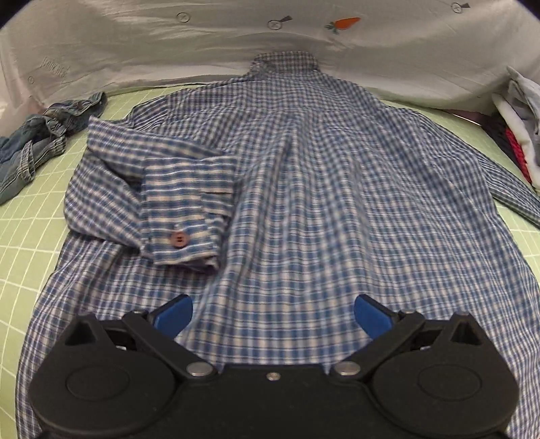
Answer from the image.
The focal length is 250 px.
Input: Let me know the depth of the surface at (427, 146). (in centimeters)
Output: 31.3 centimeters
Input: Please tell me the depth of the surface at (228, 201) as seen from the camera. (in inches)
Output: 8.4 inches
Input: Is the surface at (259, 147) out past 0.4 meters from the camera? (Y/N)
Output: N
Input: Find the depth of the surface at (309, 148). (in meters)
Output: 0.282 meters
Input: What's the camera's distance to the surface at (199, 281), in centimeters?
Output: 18.5 centimeters
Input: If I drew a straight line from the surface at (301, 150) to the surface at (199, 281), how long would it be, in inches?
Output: 6.9 inches
